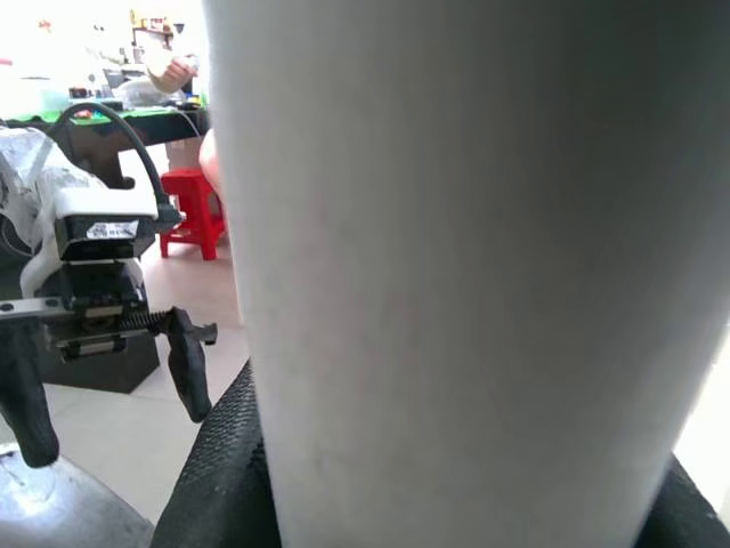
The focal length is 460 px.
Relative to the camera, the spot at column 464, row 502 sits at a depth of 60 mm.
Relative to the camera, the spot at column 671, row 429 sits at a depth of 60 mm.
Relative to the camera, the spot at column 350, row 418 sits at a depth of 58 mm.
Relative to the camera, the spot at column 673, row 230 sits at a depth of 48 mm.
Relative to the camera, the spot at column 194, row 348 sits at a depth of 268 mm.
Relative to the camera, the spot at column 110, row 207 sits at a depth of 259 mm.
